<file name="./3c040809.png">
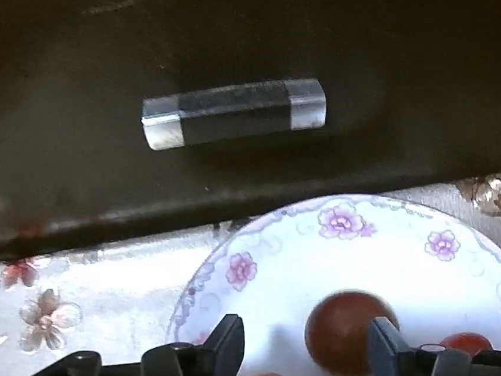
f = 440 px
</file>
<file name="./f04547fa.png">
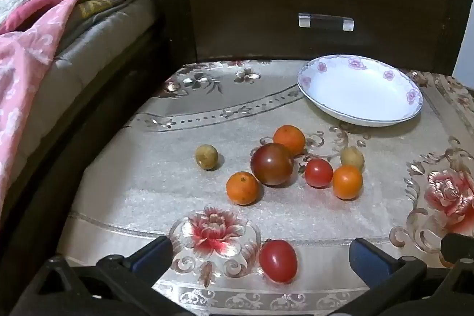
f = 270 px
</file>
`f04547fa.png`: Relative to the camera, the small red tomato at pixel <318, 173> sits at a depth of 0.255 m.
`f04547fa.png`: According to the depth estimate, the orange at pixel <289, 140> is 0.281 m from the camera.
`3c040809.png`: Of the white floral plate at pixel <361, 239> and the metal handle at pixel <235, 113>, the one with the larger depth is the white floral plate.
